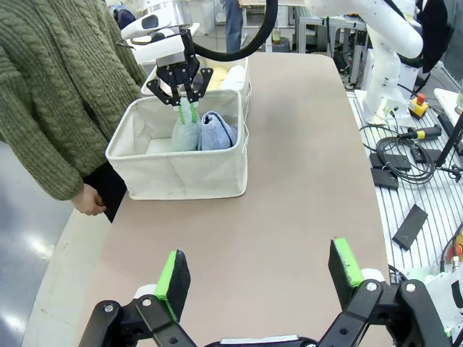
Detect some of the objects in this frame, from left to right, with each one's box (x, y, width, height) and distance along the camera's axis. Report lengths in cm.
1. white fabric basket: [106, 90, 142, 110], 65.7 cm
2. white fabric basket: [141, 56, 111, 62], 70.2 cm
3. blue rolled towel: [198, 111, 39, 39], 48.3 cm
4. coiled black cable: [376, 137, 60, 47], 82.7 cm

